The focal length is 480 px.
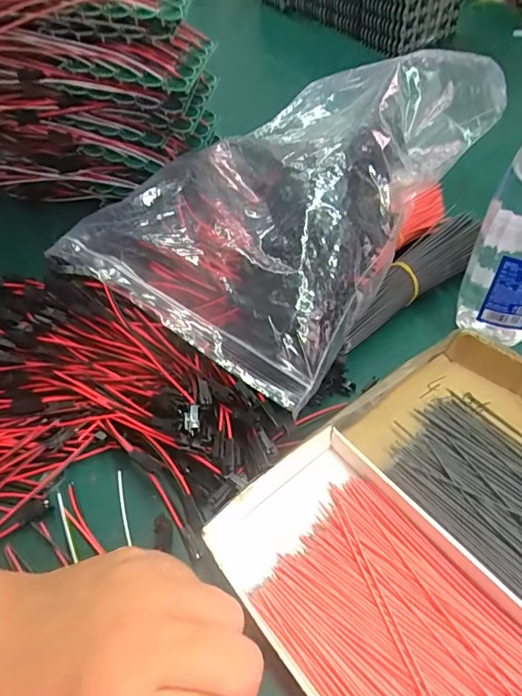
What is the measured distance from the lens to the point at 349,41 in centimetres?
67.2

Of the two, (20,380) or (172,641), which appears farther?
(20,380)

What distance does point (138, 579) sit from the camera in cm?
18.6

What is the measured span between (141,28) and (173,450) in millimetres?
301

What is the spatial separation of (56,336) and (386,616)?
25.3 centimetres

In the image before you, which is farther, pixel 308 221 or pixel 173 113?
pixel 173 113

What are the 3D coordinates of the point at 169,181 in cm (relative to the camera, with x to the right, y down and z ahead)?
(-6.7, -12.2, 35.2)

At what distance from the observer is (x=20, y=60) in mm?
368

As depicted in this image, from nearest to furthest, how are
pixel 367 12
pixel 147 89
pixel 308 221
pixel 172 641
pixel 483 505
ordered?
pixel 172 641 < pixel 483 505 < pixel 308 221 < pixel 147 89 < pixel 367 12

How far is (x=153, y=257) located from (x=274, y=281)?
0.092m

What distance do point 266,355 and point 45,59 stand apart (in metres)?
0.301

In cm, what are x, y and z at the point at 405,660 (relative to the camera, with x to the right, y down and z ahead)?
(6.4, 13.7, 21.1)

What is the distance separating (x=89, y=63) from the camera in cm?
36.3

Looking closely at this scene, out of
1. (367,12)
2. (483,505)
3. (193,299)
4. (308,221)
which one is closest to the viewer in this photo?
(483,505)

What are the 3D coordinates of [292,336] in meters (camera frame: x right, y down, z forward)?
(0.017, -0.006, 0.260)

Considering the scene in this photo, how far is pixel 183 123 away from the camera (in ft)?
1.279

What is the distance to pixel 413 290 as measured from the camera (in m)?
0.336

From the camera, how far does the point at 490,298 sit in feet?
0.970

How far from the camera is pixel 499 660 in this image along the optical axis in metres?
0.210

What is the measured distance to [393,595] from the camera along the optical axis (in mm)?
228

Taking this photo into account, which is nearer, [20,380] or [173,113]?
[20,380]

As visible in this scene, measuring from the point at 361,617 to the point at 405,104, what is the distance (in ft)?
1.080

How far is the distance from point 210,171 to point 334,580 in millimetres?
282
